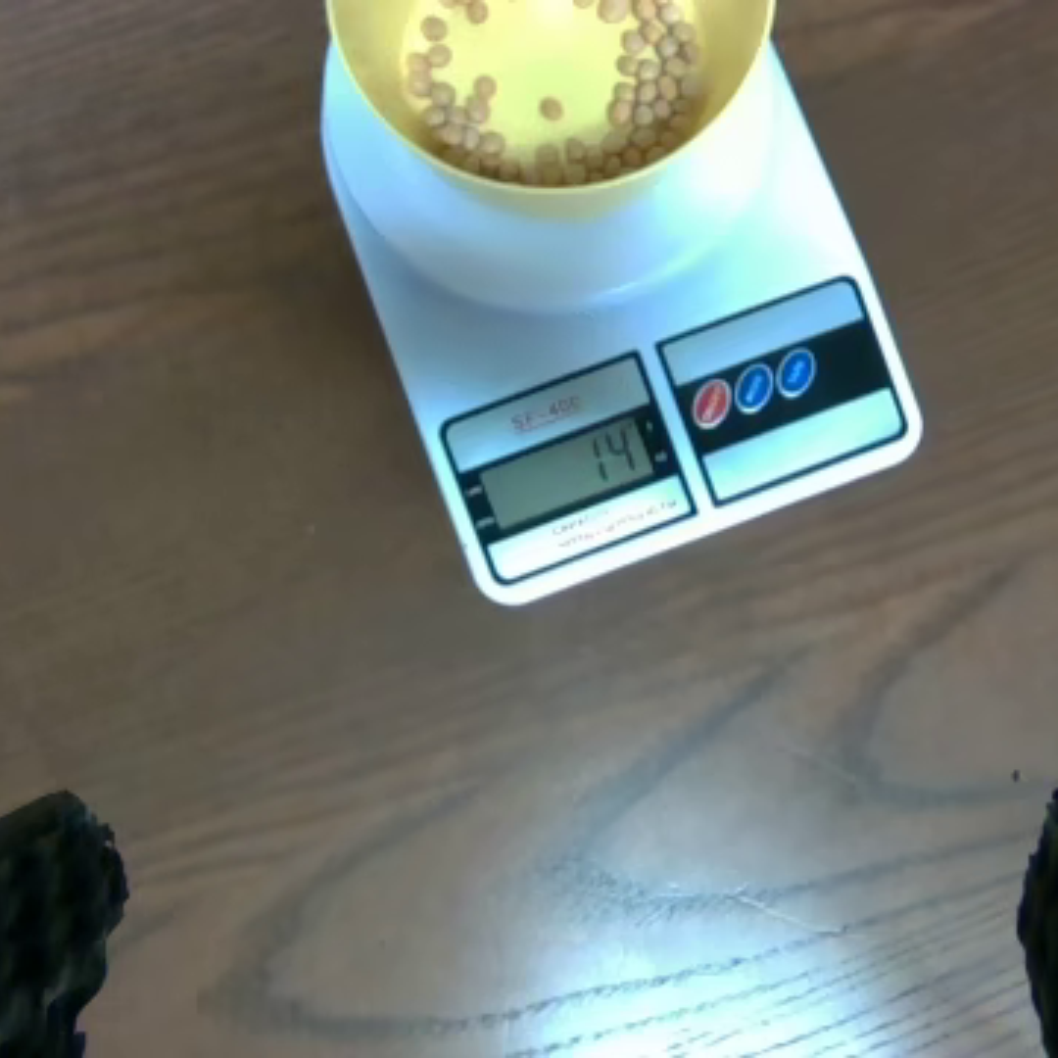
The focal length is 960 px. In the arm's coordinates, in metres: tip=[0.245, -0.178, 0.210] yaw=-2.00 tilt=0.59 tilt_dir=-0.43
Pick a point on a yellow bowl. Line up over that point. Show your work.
Yellow bowl: pixel (545, 45)
Going straight down, the gripper lands at: (576, 724)
Offset right in the image ≈ -0.012 m
Offset up in the image ≈ 0.208 m
Image right, in the arm's axes = (cos(yaw), sin(yaw)) = (cos(-2.00), sin(-2.00)) = (-0.416, -0.909)
Image up, in the arm's axes = (-sin(yaw), cos(yaw)) = (0.909, -0.416)
Move = offset right * image right + offset up * image up = -0.012 * (-0.416, -0.909) + 0.208 * (0.909, -0.416) = (0.194, -0.076) m
Goal = tip + move = (0.245, -0.178) + (0.194, -0.076) = (0.439, -0.254) m
Length of the move = sqrt(0.194^2 + (-0.076)^2) = 0.208 m
Lined up to begin with (within 0.02 m)? 0.208 >= 0.02, so no
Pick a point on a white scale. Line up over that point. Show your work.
White scale: pixel (653, 371)
Going straight down, the gripper lands at: (576, 724)
Offset right in the image ≈ 0.024 m
Offset up in the image ≈ 0.112 m
Image right, in the arm's axes = (cos(yaw), sin(yaw)) = (cos(-2.00), sin(-2.00)) = (-0.416, -0.909)
Image up, in the arm's axes = (-sin(yaw), cos(yaw)) = (0.909, -0.416)
Move = offset right * image right + offset up * image up = 0.024 * (-0.416, -0.909) + 0.112 * (0.909, -0.416) = (0.092, -0.068) m
Goal = tip + move = (0.245, -0.178) + (0.092, -0.068) = (0.337, -0.246) m
Length of the move = sqrt(0.092^2 + (-0.068)^2) = 0.114 m
Lined up to begin with (within 0.02 m)? 0.114 >= 0.02, so no
